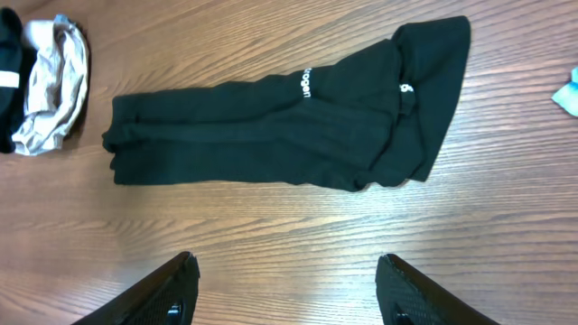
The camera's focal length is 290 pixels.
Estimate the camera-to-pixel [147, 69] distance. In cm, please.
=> 56.9
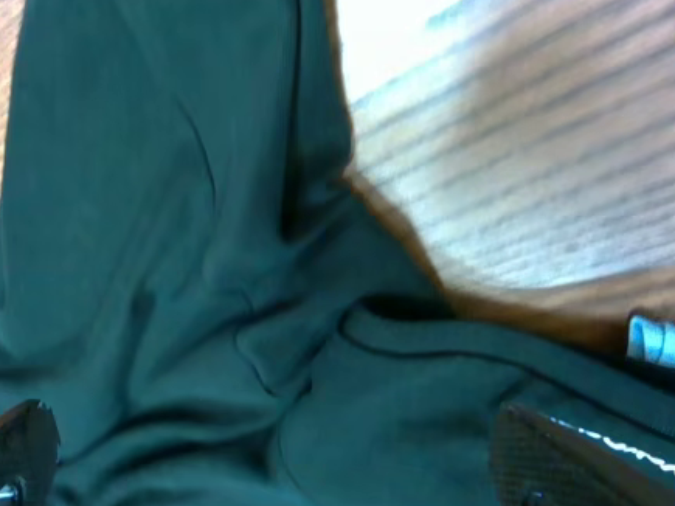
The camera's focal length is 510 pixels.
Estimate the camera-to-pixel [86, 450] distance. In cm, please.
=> 28.7
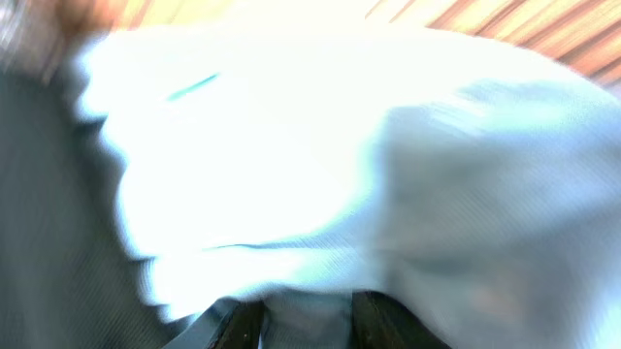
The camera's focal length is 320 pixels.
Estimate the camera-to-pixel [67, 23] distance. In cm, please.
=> 11.8
